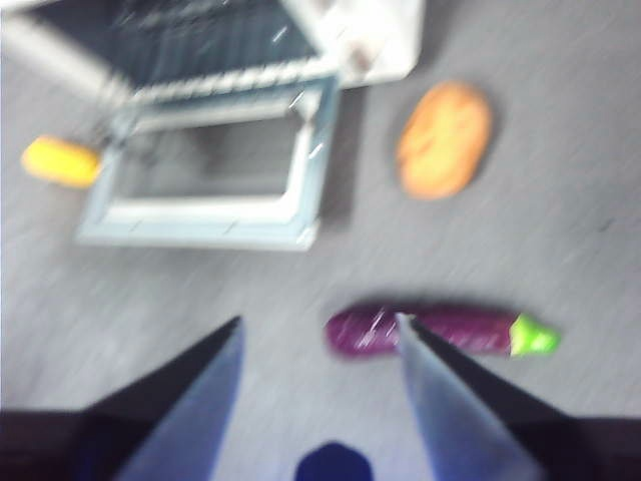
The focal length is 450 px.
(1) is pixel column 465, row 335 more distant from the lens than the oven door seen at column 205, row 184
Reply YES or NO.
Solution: NO
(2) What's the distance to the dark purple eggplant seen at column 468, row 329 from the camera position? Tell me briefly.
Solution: About 32.6 cm.
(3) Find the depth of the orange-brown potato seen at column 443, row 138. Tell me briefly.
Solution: That's 34.5 cm.
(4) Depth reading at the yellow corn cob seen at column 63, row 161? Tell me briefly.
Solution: Depth: 55.8 cm.
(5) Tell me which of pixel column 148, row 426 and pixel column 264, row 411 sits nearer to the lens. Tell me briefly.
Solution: The nearer one is pixel column 148, row 426.
